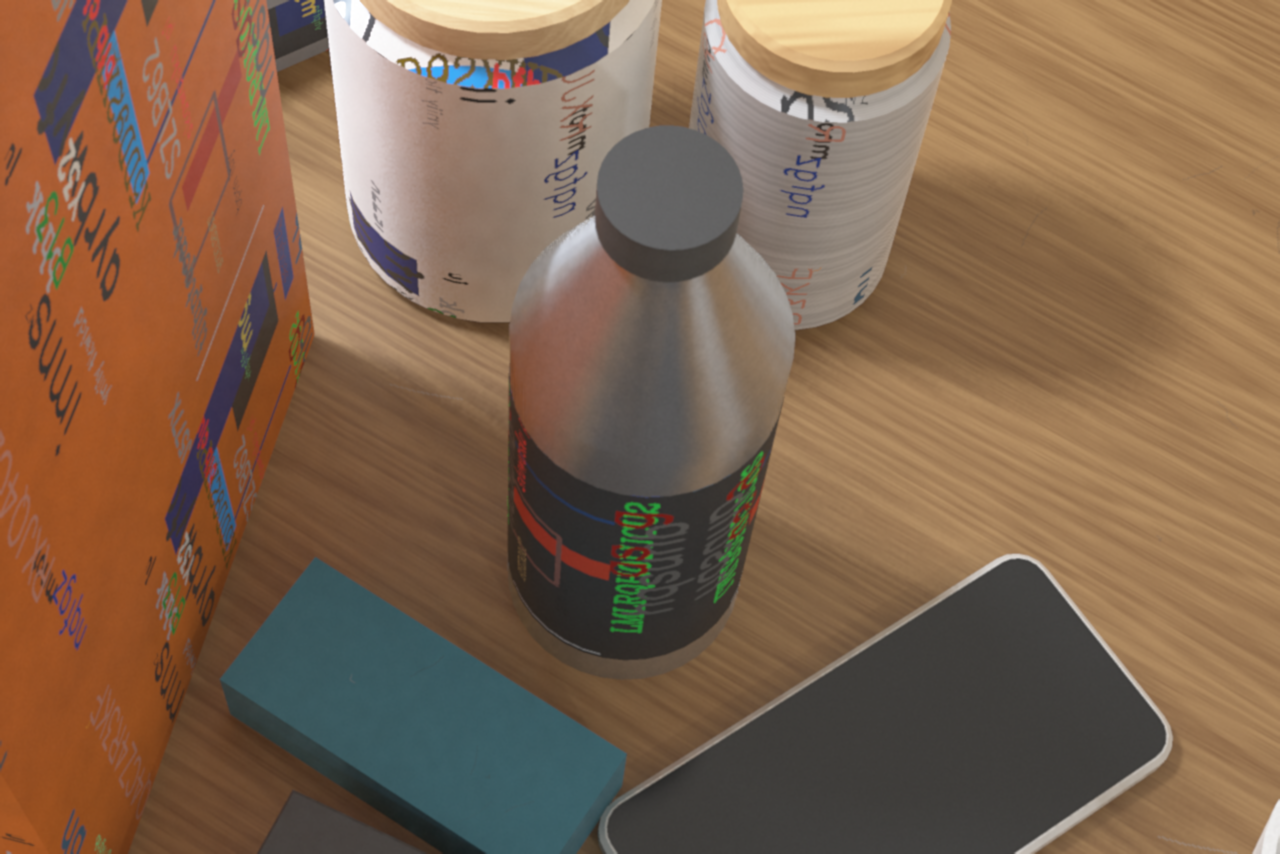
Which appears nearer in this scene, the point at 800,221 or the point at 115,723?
the point at 115,723

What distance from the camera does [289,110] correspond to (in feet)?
2.34

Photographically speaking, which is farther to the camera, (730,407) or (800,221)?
(800,221)

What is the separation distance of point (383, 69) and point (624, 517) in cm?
13.2

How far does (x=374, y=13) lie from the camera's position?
22.45 inches

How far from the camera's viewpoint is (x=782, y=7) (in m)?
0.58

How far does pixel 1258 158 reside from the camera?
0.72 meters

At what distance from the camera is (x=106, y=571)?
1.709 feet

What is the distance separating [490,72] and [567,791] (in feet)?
0.60

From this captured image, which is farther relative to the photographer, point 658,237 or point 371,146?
point 371,146

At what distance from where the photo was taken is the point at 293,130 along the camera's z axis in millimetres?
711

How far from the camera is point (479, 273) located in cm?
65.3

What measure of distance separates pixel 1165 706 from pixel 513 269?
21.8 cm

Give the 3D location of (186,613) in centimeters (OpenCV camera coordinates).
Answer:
(-11.8, 4.9, 60.6)

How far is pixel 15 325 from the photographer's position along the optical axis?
422 millimetres

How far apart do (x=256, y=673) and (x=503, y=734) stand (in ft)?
0.22

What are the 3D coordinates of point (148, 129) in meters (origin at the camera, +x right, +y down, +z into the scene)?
(-0.100, -0.060, 0.472)
